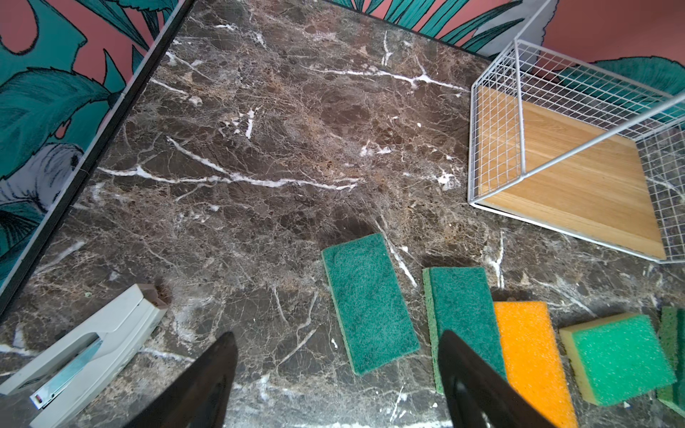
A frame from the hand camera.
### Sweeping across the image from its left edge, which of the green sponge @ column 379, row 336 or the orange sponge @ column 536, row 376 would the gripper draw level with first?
the green sponge

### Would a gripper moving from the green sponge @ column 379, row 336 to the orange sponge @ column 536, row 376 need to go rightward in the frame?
yes

